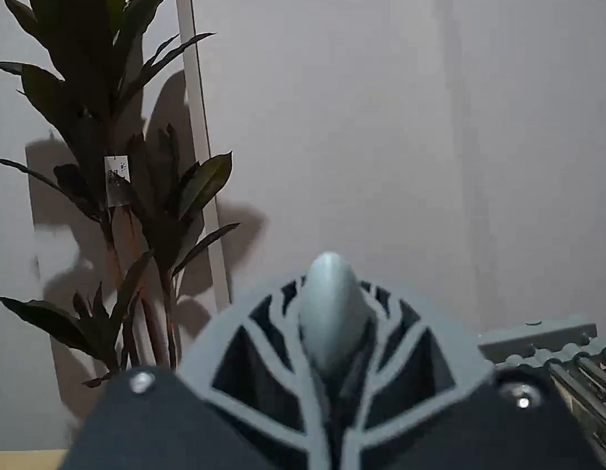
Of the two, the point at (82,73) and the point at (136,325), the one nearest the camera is the point at (82,73).
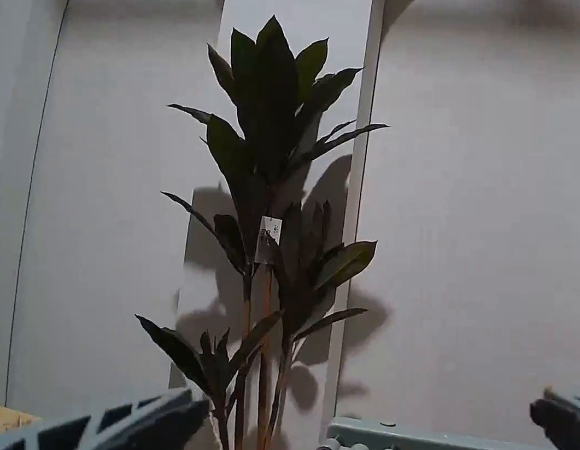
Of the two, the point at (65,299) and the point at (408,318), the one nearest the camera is the point at (408,318).
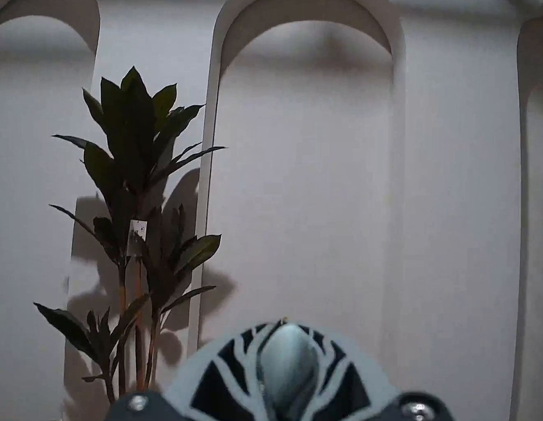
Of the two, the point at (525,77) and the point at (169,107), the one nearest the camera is the point at (169,107).
